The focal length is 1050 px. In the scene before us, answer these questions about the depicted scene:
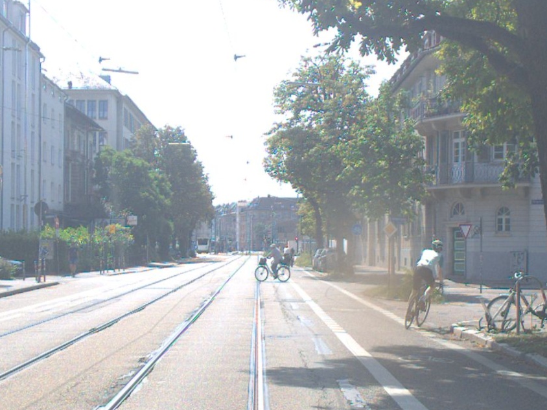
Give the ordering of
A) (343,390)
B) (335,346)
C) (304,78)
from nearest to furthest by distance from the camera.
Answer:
(343,390), (335,346), (304,78)

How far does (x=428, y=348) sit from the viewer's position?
647 inches

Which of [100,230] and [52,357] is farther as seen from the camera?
[100,230]

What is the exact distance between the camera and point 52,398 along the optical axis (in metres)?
10.4

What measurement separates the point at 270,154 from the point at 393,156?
2737 centimetres

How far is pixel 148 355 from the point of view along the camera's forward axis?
49.0 feet

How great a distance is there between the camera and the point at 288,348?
1622 cm

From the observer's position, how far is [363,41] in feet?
67.8

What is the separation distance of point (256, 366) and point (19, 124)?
62886 mm

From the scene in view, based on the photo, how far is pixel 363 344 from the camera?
17.2 m

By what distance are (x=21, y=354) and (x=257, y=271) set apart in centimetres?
3417

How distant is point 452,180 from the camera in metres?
53.2

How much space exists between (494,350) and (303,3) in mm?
6845

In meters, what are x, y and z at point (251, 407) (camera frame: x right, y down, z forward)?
(-0.21, 1.87, 10.09)

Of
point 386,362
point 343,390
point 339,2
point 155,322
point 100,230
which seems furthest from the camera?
point 100,230

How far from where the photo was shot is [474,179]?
51491 millimetres

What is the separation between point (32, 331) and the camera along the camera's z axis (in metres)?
19.3

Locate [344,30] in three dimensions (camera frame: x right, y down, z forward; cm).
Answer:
(136, -320, 2028)

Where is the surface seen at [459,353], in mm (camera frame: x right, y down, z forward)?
(2844, 2170, 16036)

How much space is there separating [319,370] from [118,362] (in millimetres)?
2775

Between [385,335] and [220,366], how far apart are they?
6.51 m

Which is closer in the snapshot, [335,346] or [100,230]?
[335,346]

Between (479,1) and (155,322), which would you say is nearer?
(479,1)
